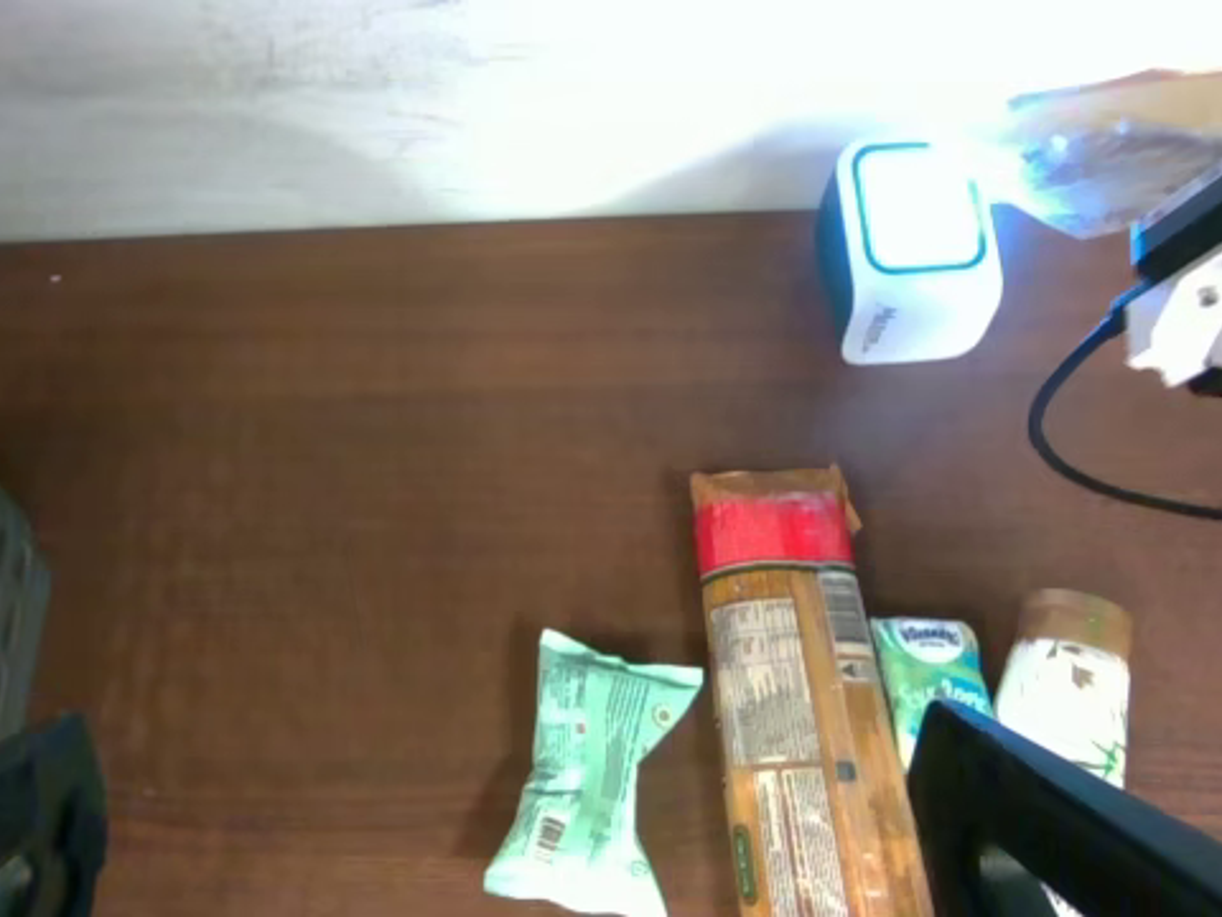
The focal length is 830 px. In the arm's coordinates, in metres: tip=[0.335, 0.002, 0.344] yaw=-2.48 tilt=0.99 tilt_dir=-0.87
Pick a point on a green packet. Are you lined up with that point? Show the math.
Green packet: at (925, 648)
Spot straight below the gripper: (548, 897)
Gap right in the picture ≈ 0.197 m
Gap up in the picture ≈ 0.114 m
Picture right, in the arm's axes = (cos(yaw), sin(yaw)) = (cos(-2.48), sin(-2.48)) = (-0.789, -0.614)
Picture up, in the arm's axes = (-sin(yaw), cos(yaw)) = (0.614, -0.789)
Move = gap right * picture right + gap up * picture up = 0.197 * (-0.789, -0.614) + 0.114 * (0.614, -0.789) = (-0.085, -0.211) m
New position = tip + move = (0.335, 0.002) + (-0.085, -0.211) = (0.250, -0.209) m
Distance to move = sqrt((-0.085)^2 + (-0.211)^2) = 0.227 m
Lined up (within 0.02 m)? 0.227 >= 0.02, so no
